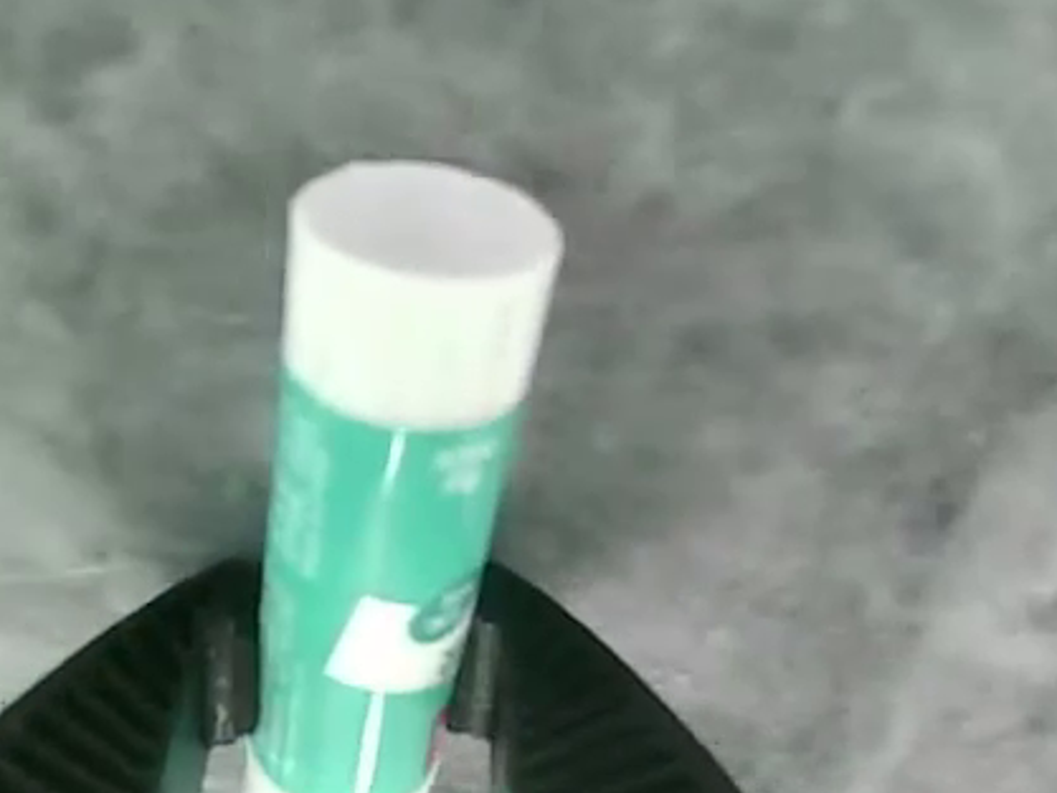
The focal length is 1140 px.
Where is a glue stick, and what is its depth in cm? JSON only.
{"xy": [391, 274], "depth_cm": 8.2}
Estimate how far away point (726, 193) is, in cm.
9.8
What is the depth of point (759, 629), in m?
0.131
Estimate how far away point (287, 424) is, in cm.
9.8
